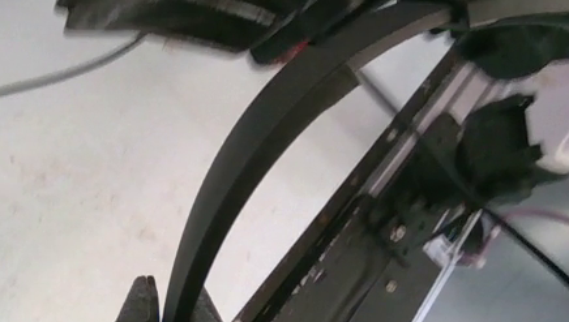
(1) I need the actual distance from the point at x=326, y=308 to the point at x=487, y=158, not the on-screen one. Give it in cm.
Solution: 19.4 cm
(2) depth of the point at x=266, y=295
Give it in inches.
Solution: 19.4 in
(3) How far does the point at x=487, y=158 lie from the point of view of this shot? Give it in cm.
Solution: 53.8 cm
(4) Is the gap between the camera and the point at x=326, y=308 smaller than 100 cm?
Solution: yes
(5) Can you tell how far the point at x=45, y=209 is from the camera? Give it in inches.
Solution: 15.9 in
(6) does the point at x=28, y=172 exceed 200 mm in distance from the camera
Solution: yes
